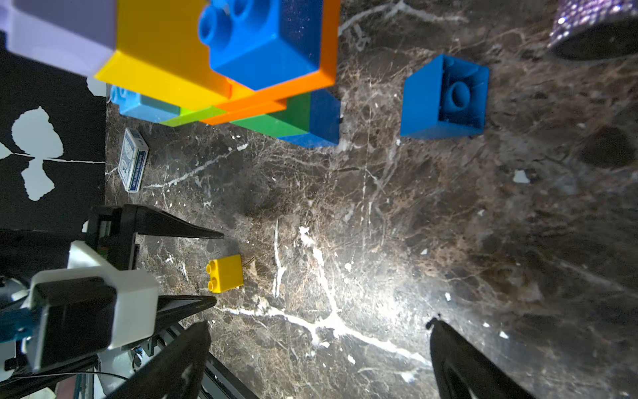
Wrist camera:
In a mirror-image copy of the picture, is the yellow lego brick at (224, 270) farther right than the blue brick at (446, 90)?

yes

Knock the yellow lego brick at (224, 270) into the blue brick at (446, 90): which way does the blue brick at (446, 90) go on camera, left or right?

right

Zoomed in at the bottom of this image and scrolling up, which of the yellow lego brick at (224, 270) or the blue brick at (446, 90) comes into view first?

the yellow lego brick

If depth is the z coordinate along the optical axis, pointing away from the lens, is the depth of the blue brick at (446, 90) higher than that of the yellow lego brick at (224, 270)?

no

